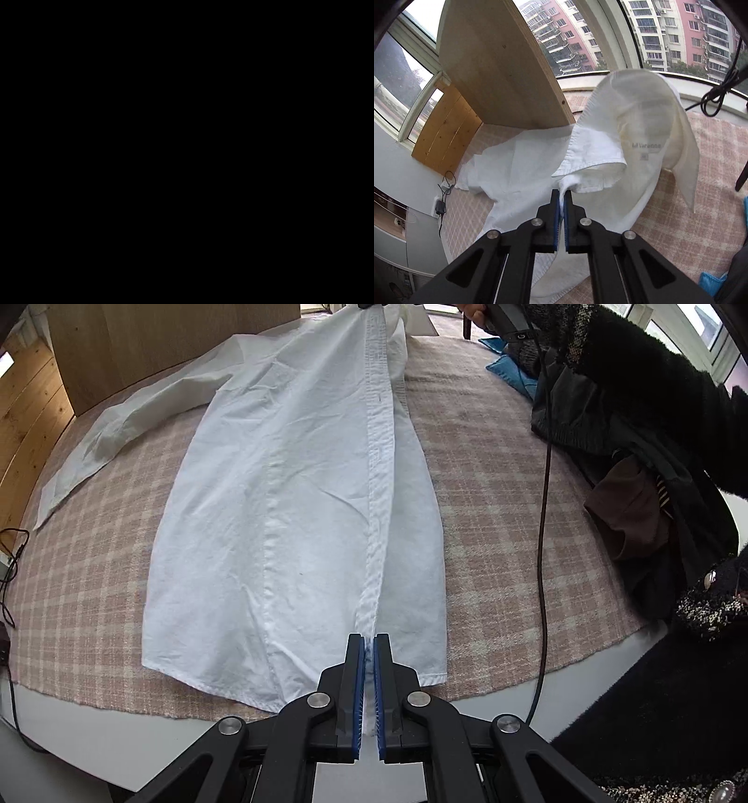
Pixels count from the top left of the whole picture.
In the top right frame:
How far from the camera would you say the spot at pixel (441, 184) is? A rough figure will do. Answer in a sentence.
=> Along the camera's viewing axis, the spot at pixel (441, 184) is 53 centimeters out.
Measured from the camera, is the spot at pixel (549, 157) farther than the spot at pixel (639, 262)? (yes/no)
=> yes
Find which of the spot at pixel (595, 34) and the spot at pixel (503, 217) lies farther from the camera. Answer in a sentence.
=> Of the spot at pixel (595, 34) and the spot at pixel (503, 217), the camera is farther from the spot at pixel (503, 217).
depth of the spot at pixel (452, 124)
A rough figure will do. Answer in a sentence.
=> The estimated depth of the spot at pixel (452, 124) from the camera is 55 centimeters.
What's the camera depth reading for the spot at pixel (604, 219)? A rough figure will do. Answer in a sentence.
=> The spot at pixel (604, 219) appears at a camera distance of 16 centimeters.
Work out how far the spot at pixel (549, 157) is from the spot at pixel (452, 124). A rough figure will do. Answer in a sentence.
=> Measured point to point, the spot at pixel (549, 157) and the spot at pixel (452, 124) are 61 centimeters apart.
